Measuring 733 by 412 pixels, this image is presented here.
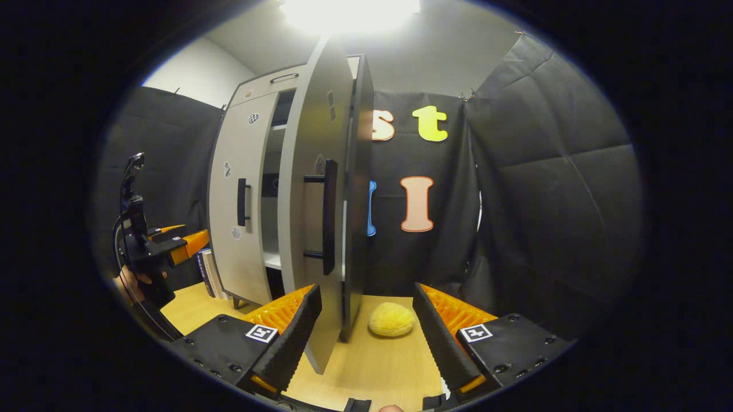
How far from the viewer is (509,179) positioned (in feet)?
1.789

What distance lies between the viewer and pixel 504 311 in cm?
49.9

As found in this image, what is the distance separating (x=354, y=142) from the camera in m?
0.398

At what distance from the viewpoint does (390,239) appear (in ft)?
3.143

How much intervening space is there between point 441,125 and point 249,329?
1199 mm

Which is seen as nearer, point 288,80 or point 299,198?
point 299,198

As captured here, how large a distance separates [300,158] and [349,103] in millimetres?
315

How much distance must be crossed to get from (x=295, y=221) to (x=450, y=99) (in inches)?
51.01

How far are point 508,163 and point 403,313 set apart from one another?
29.73 inches

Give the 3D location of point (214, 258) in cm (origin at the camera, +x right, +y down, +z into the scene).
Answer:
(-47.1, 16.7, 39.9)

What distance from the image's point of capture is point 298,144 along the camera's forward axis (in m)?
0.175

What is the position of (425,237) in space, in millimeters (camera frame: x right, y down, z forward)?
(311, 165, 954)

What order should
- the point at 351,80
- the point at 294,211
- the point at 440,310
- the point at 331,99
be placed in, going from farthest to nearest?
the point at 351,80
the point at 331,99
the point at 294,211
the point at 440,310

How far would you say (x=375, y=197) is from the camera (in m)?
0.958

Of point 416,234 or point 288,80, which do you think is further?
point 416,234

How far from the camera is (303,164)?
0.194 m

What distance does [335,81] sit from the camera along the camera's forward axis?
0.830 feet
